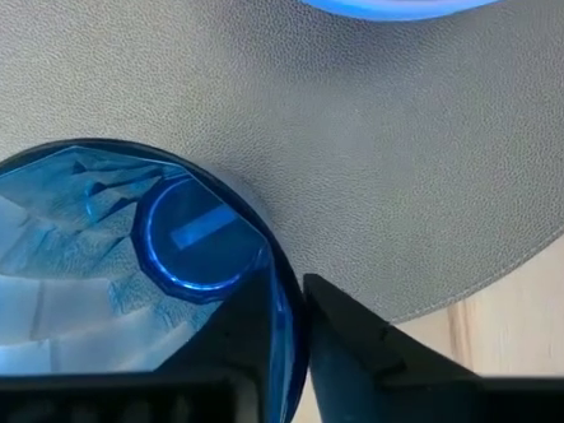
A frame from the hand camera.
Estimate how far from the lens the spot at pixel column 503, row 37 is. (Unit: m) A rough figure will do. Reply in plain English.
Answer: The range from the camera to the spot at pixel column 503, row 37 is 0.18 m.
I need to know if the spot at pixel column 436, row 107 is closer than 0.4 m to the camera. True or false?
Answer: True.
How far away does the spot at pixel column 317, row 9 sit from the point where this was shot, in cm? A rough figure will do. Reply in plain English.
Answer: Relative to the camera, the spot at pixel column 317, row 9 sits at a depth of 18 cm.
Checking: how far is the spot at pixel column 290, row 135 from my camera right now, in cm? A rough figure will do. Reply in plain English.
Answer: Relative to the camera, the spot at pixel column 290, row 135 sits at a depth of 19 cm.
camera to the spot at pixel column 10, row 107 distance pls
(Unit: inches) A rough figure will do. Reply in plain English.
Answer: From the viewpoint of this photo, the spot at pixel column 10, row 107 is 7 in away.
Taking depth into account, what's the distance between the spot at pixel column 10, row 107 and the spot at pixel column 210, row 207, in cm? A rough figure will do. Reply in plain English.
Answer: The vector from the spot at pixel column 10, row 107 to the spot at pixel column 210, row 207 has a length of 12 cm.
